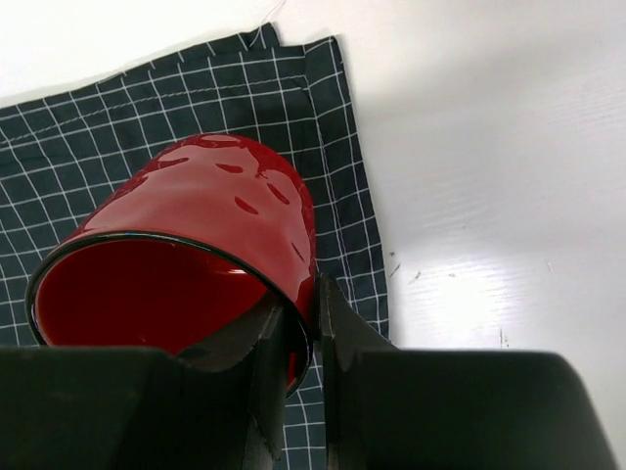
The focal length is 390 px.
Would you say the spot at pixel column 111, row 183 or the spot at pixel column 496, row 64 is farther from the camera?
The spot at pixel column 111, row 183.
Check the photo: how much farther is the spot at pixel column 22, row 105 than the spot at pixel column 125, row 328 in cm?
7.6 centimeters.
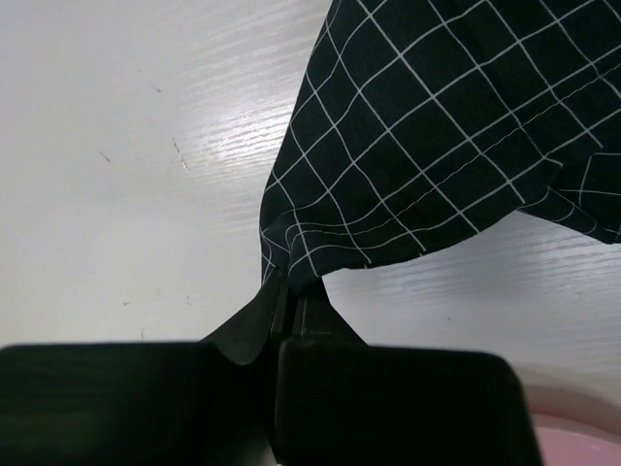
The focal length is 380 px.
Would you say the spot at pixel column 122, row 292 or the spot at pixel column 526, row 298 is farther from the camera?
The spot at pixel column 122, row 292.
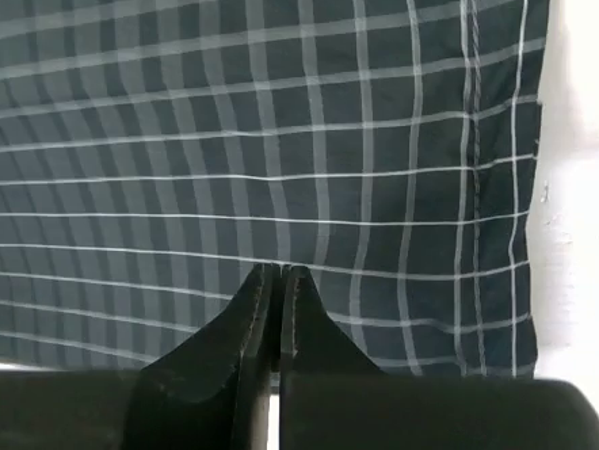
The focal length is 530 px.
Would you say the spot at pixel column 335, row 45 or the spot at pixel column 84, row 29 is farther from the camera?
The spot at pixel column 84, row 29.
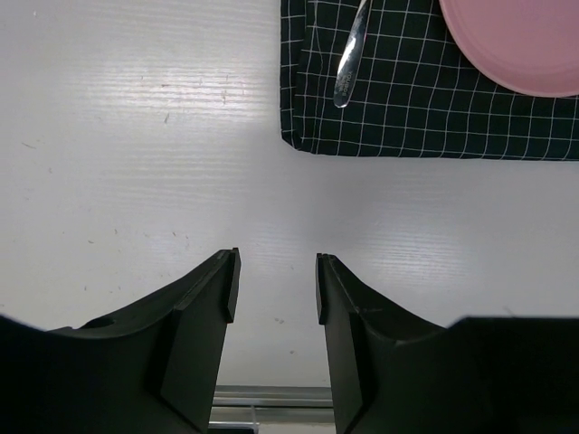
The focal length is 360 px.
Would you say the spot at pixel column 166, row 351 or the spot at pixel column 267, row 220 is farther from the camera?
The spot at pixel column 267, row 220.
